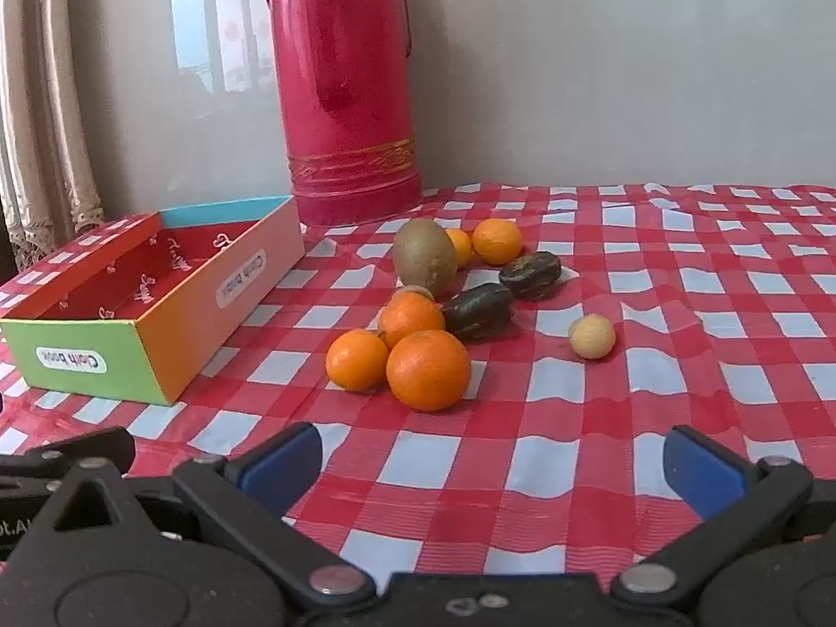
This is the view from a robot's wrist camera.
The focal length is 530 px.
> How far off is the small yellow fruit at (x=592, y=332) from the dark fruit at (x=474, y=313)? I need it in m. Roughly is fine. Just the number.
0.07
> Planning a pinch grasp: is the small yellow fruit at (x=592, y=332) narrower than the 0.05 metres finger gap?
Yes
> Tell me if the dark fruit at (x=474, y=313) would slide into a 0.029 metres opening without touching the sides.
No
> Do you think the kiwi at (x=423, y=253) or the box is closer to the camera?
box
